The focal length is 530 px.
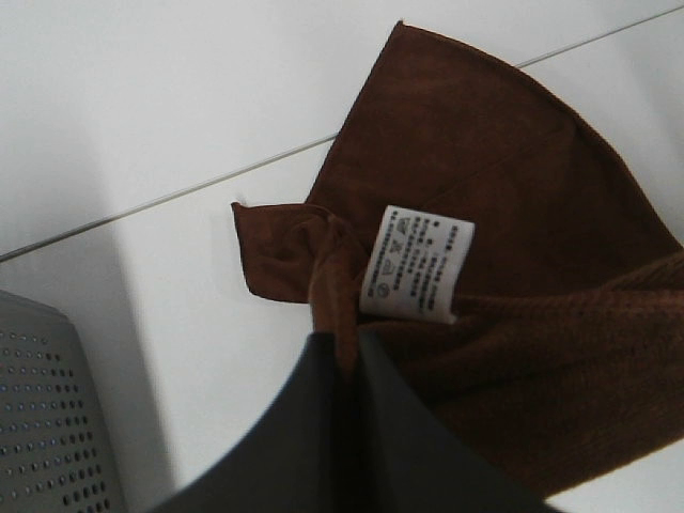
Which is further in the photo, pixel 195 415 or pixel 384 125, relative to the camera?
pixel 384 125

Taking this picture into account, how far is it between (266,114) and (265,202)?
0.076 m

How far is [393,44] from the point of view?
44.1 centimetres

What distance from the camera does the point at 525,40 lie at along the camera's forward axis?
43.6 centimetres

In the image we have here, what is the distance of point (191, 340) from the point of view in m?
0.385

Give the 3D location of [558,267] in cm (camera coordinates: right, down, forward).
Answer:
(15.5, 2.4, 37.6)

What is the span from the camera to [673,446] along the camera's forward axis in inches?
13.55

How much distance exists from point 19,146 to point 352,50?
0.284 metres

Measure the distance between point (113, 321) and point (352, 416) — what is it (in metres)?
0.335

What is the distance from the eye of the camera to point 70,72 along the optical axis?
1.484 feet

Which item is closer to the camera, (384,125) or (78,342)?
(78,342)

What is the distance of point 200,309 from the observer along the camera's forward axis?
0.390m

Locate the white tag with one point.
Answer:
(418, 264)

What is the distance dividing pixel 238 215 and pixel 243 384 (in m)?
0.124

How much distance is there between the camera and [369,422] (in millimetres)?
83

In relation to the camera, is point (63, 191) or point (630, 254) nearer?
point (630, 254)

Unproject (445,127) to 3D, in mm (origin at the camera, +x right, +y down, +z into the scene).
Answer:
(82, -83, 414)

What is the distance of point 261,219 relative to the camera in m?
0.399
